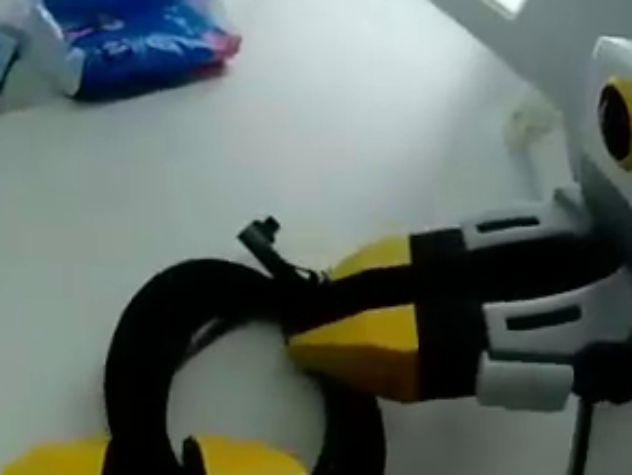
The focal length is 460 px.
Query: For this image, determine the depth of the spot at pixel column 287, row 268.
(A) 27.5 centimeters
(B) 10.4 centimeters
(C) 16.9 centimeters
Result: C
Query: In three-dimensional space, how far apart are the spot at pixel column 428, row 260 and the spot at pixel column 460, row 9?
(A) 328.7 centimeters
(B) 190.6 centimeters
Result: B
Query: What's the range from the camera to the spot at pixel column 76, row 39?
(A) 8.5 centimeters
(B) 18.4 centimeters
Result: B
